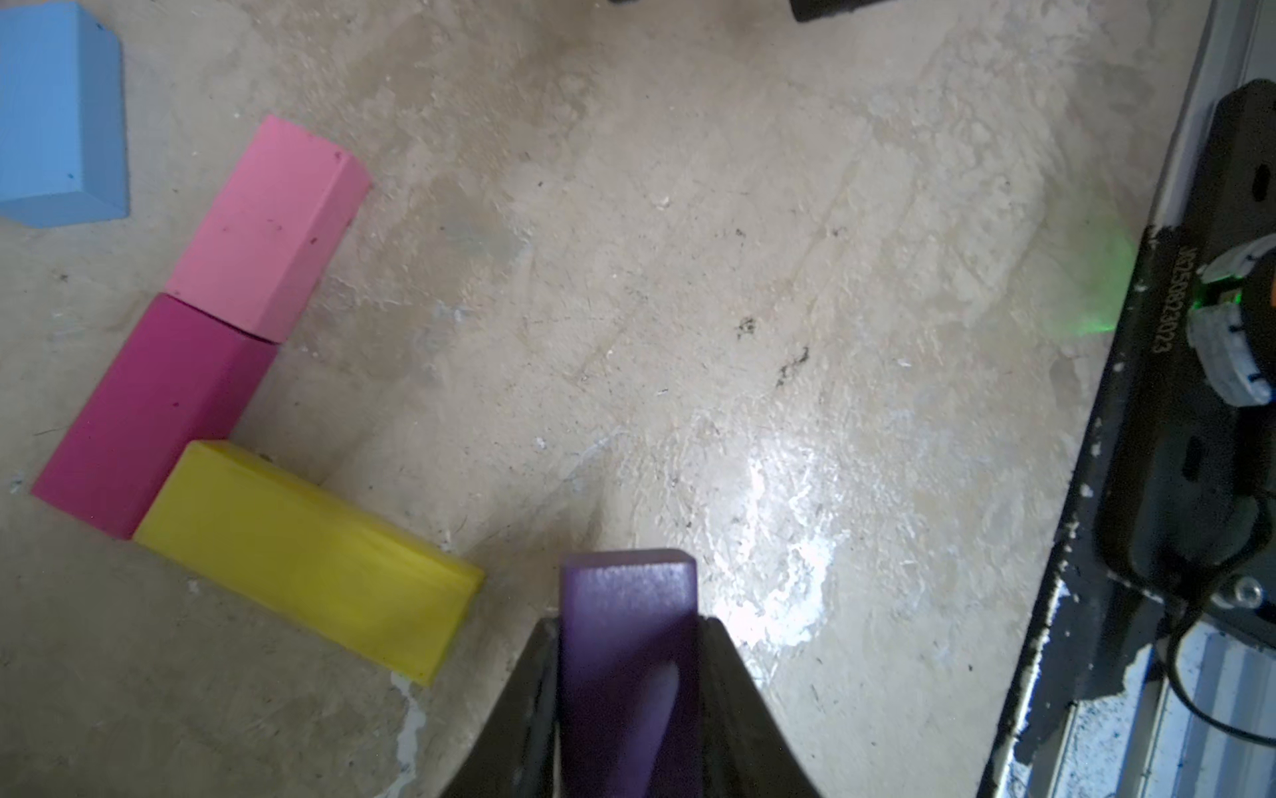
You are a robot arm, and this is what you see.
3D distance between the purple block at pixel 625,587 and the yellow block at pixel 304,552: 9.6 cm.
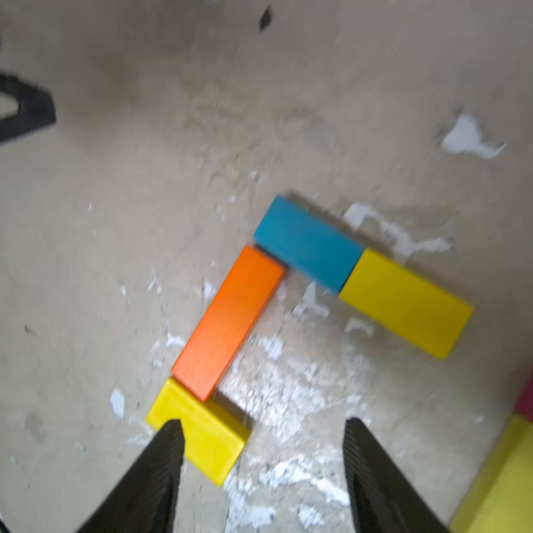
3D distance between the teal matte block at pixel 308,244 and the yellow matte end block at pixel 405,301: 5.9 cm.
